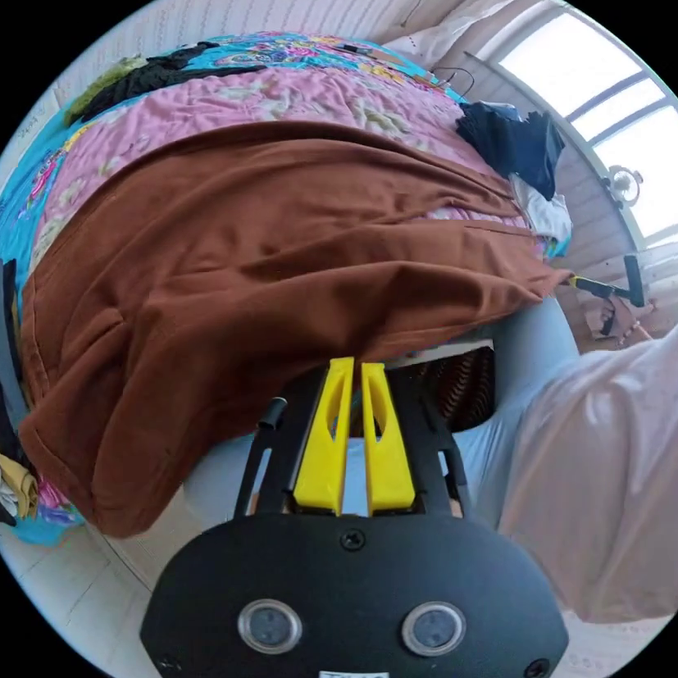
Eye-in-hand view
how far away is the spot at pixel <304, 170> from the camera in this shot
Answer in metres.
around 0.318 metres
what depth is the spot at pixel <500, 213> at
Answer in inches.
around 19.2 inches
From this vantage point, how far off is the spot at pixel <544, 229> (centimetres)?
around 55.0 centimetres
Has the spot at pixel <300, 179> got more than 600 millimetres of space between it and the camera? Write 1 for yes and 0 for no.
0
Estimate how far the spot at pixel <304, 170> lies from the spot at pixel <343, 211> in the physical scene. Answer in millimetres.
around 100 millimetres
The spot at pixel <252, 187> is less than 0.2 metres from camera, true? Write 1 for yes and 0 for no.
0
